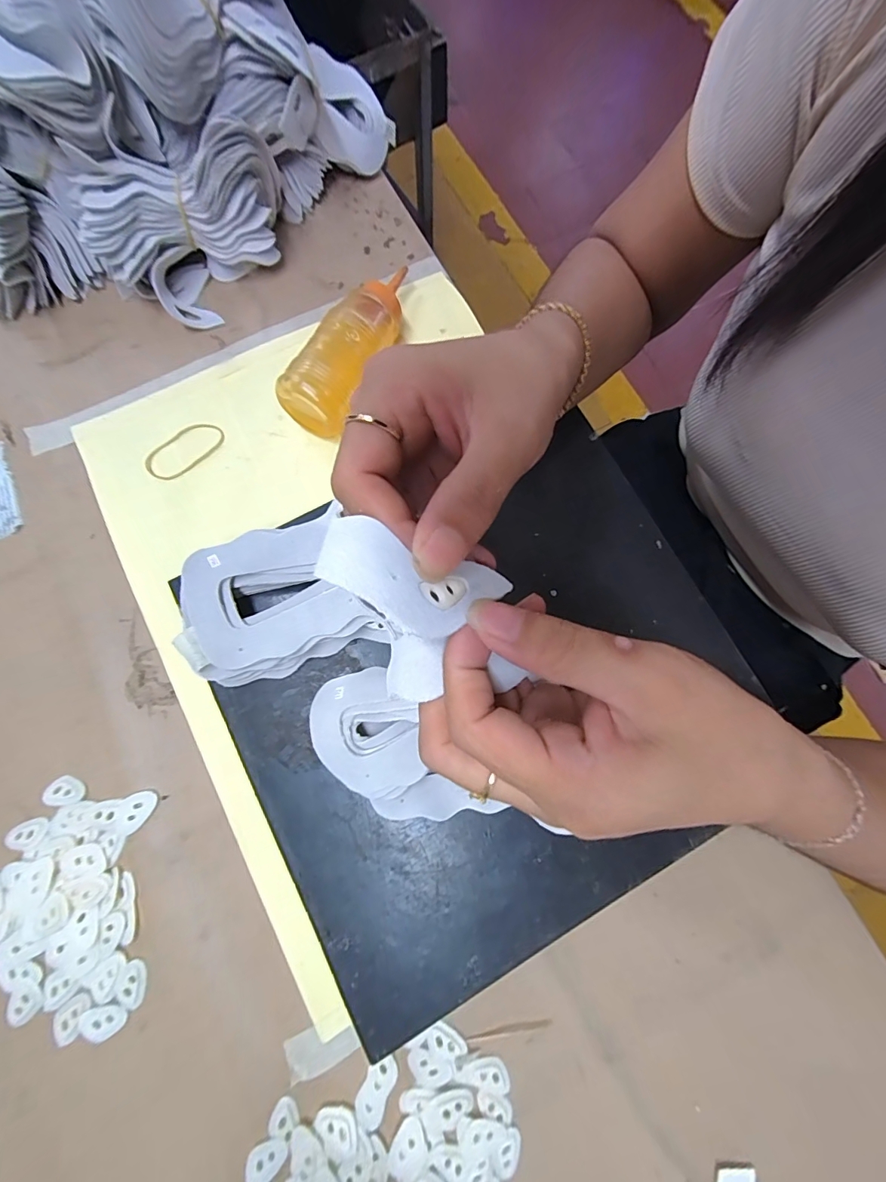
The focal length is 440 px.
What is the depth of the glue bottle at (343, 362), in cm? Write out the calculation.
Opposite edges: (403, 268), (303, 429)
True size ≈ 13.9 cm
Size in the image = √((403 − 303)² + (429 − 268)²) = 190 px
Distance from the camera = focal length × true size / size in the image = 440 × 13.9 / 190 = 32.2 cm
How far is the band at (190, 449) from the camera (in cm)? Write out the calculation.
Opposite edges: (150, 476), (219, 426)
True size ≈ 6.3 cm
Size in the image = √((219 − 150)² + (476 − 426)²) = 85 px
Distance from the camera = focal length × true size / size in the image = 440 × 6.3 / 85 = 32.6 cm
